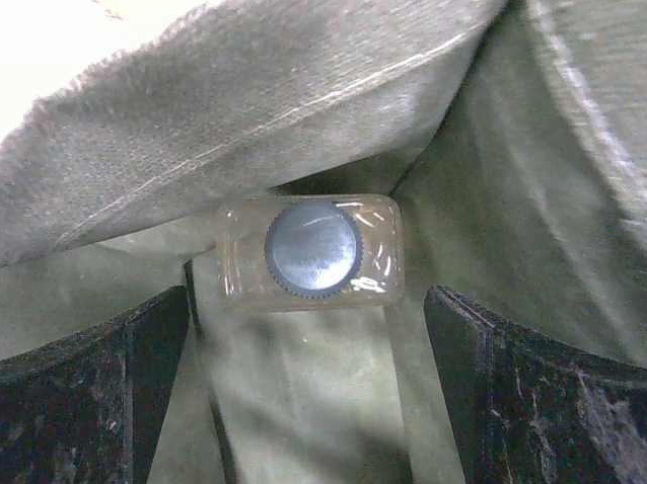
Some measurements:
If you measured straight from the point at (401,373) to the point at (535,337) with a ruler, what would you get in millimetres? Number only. 220
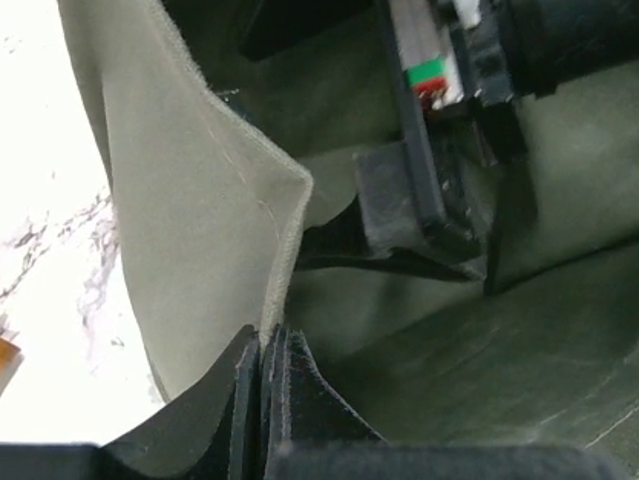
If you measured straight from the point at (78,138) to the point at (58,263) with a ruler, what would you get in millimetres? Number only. 92
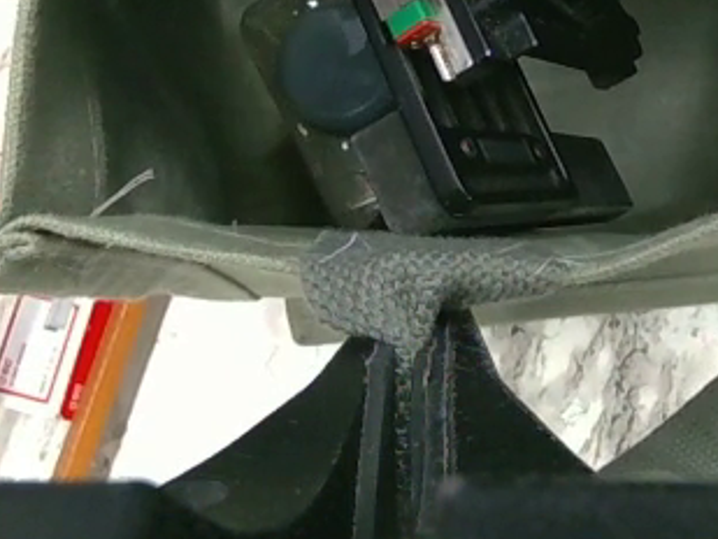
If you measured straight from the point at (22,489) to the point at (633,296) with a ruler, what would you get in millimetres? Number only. 379
